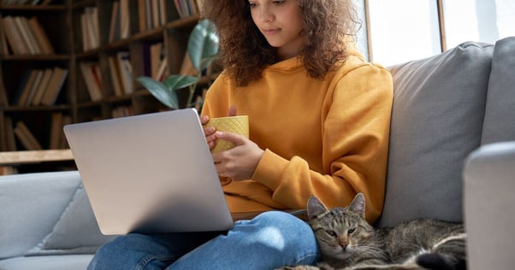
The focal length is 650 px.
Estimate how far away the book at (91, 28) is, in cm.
520.3
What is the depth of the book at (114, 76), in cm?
496.1
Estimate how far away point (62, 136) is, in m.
5.418
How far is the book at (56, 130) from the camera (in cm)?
540.6
